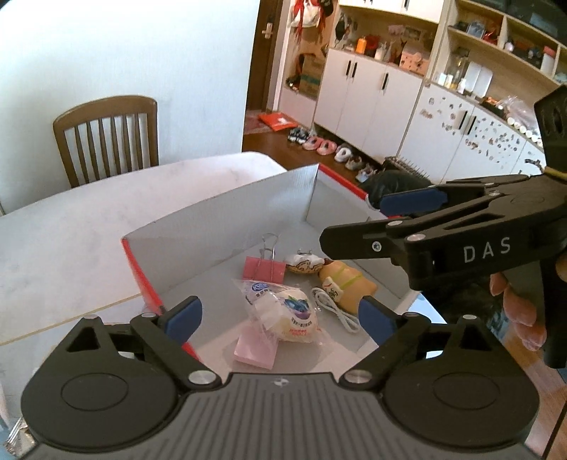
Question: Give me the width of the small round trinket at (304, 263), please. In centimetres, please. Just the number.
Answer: 2.7

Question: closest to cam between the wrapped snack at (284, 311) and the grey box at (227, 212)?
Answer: wrapped snack

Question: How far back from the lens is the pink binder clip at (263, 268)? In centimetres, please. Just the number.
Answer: 33.0

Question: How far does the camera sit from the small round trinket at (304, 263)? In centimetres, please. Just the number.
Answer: 31.6

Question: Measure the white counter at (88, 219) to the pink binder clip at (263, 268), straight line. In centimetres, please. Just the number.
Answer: 31.5

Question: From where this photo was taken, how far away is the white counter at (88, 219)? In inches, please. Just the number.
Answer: 14.3

